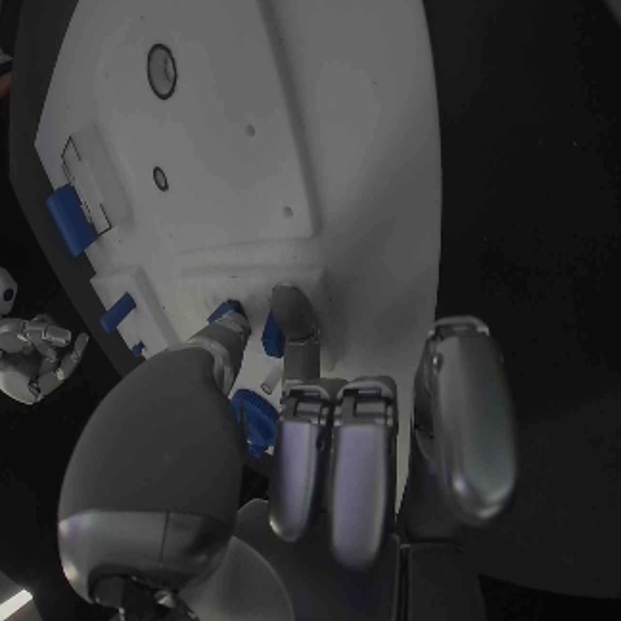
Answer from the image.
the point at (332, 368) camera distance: 15 centimeters
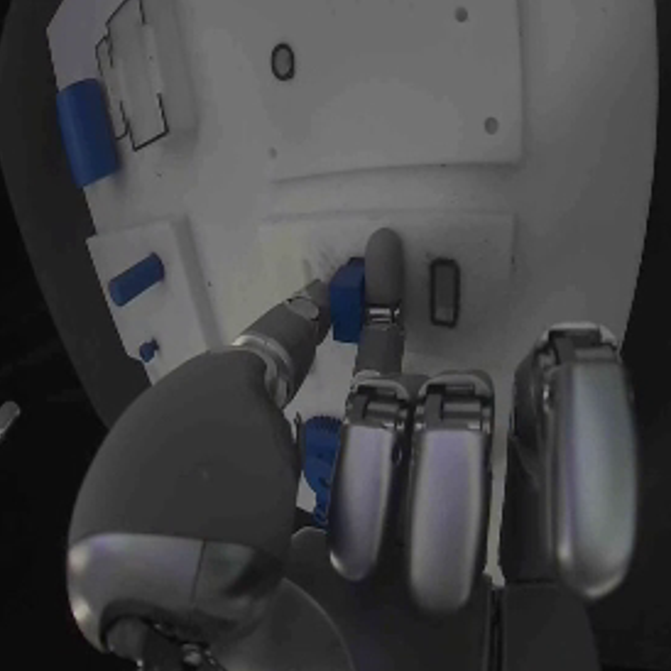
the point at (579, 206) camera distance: 10 centimeters
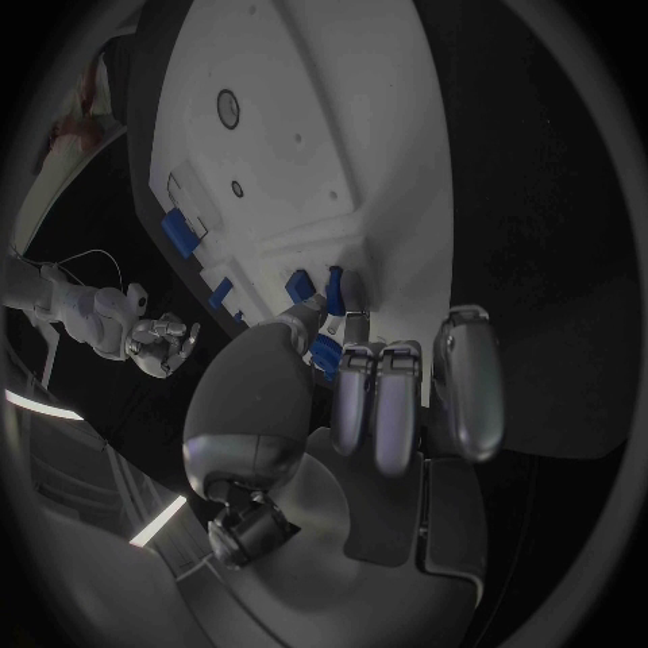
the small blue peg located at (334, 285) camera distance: 12 centimeters
